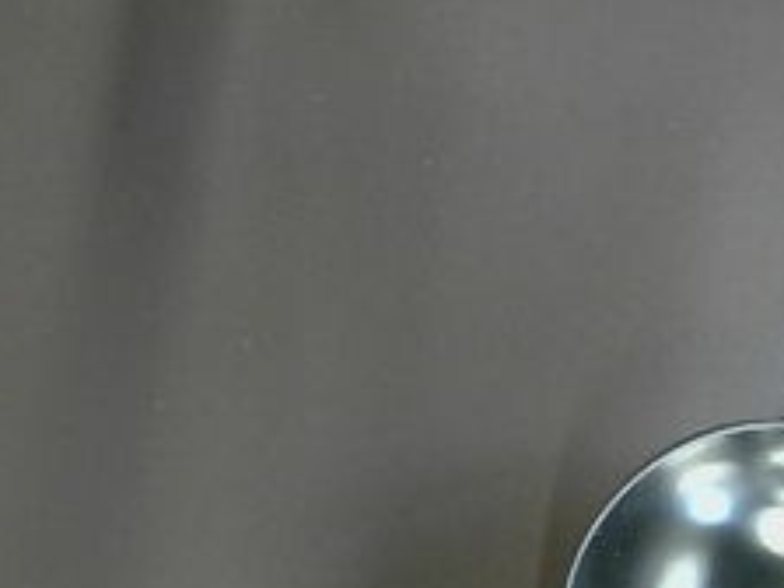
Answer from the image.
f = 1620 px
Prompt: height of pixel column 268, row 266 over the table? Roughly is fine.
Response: It's 0 cm up.

